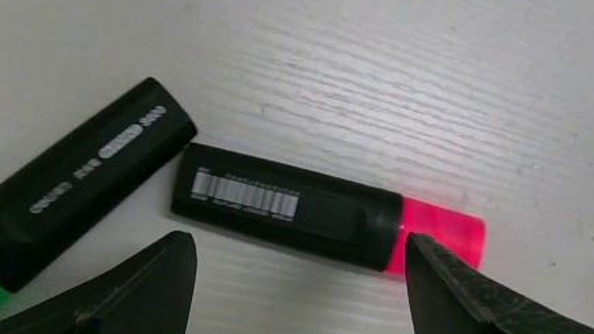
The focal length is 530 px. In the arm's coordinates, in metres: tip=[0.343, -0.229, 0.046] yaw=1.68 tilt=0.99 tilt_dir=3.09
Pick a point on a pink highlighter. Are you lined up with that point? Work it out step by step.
Pink highlighter: pixel (303, 211)
Where the gripper would land, going straight down: (285, 241)
Offset right in the image ≈ 0.005 m
Offset up in the image ≈ 0.010 m
Image right, in the arm's axes = (cos(yaw), sin(yaw)) = (cos(1.68), sin(1.68)) = (-0.109, 0.994)
Image up, in the arm's axes = (-sin(yaw), cos(yaw)) = (-0.994, -0.109)
Move = offset right × image right + offset up × image up = 0.005 × (-0.109, 0.994) + 0.010 × (-0.994, -0.109) = (-0.010, 0.004) m
Goal = tip + move = (0.343, -0.229) + (-0.010, 0.004) = (0.333, -0.225) m
Length of the move = √((-0.010)² + 0.004²) = 0.011 m
Lined up (within 0.02 m)? 0.011 < 0.02, so yes
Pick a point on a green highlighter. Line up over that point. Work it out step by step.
Green highlighter: pixel (29, 218)
Where the gripper would land, going straight down: (285, 241)
Offset right in the image ≈ -0.075 m
Offset up in the image ≈ 0.007 m
Image right, in the arm's axes = (cos(yaw), sin(yaw)) = (cos(1.68), sin(1.68)) = (-0.109, 0.994)
Image up, in the arm's axes = (-sin(yaw), cos(yaw)) = (-0.994, -0.109)
Move = offset right × image right + offset up × image up = -0.075 × (-0.109, 0.994) + 0.007 × (-0.994, -0.109) = (0.001, -0.075) m
Goal = tip + move = (0.343, -0.229) + (0.001, -0.075) = (0.344, -0.304) m
Length of the move = √(0.001² + (-0.075)²) = 0.075 m
Lined up before the move (within 0.02 m)? 0.075 ≥ 0.02, so no
